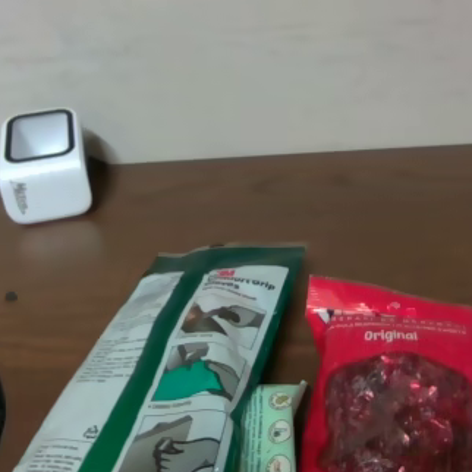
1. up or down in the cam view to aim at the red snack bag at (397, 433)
Down
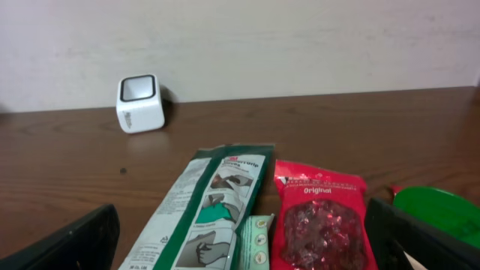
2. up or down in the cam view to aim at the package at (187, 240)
Down
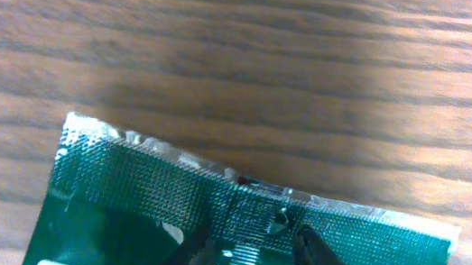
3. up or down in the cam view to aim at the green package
Up
